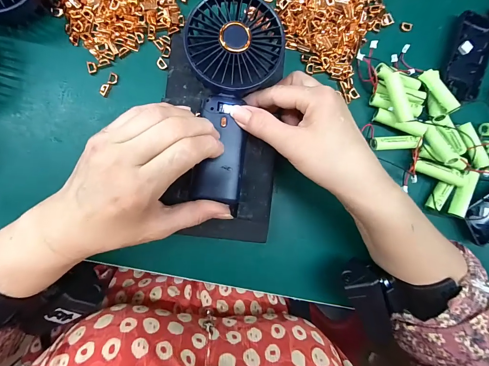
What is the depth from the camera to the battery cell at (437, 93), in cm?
28.8
